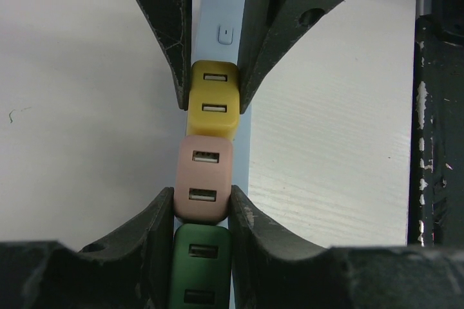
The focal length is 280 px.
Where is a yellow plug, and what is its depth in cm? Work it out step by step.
Location: (213, 105)
Edges: (189, 97), (239, 102)
Apparent size = sqrt((239 - 189)^2 + (102 - 97)^2) = 50 px
Real size ≈ 2.4 cm
Depth = focal length * real size / apparent size = 280 * 2.4 / 50 = 13.4 cm
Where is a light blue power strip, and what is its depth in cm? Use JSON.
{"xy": [220, 40], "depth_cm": 20.0}
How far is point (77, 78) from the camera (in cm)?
22.1
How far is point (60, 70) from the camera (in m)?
0.222
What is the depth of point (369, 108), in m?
0.230
